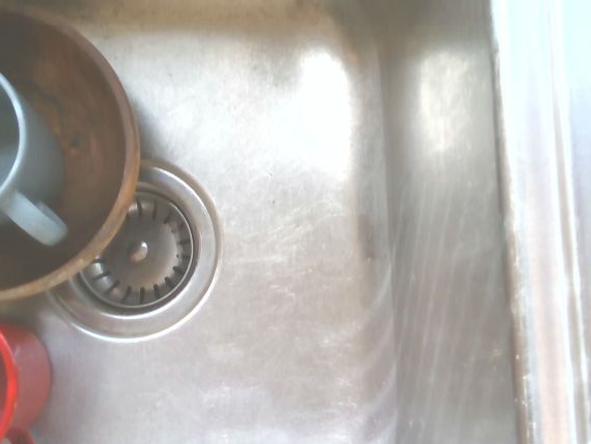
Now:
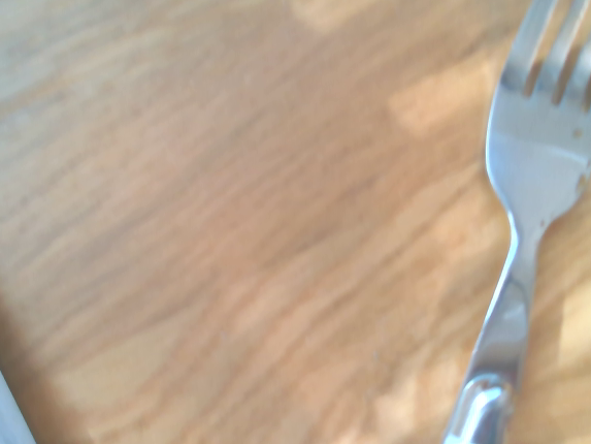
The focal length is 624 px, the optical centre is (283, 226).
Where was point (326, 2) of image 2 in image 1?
out of view
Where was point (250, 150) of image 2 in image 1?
out of view
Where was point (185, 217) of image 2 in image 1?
out of view
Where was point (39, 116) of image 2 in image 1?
out of view
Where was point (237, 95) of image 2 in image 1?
out of view
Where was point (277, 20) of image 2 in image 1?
out of view
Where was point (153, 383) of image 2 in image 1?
out of view
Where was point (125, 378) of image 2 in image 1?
out of view
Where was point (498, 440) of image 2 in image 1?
out of view
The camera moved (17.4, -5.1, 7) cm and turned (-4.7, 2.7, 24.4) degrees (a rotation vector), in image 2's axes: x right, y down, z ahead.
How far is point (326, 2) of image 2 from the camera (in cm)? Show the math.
Same point in image 1: out of view, so can't triangulate
Depth ≈ 15.8 cm
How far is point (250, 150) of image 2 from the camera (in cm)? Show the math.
Same point in image 1: out of view, so can't triangulate
Depth ≈ 15.9 cm
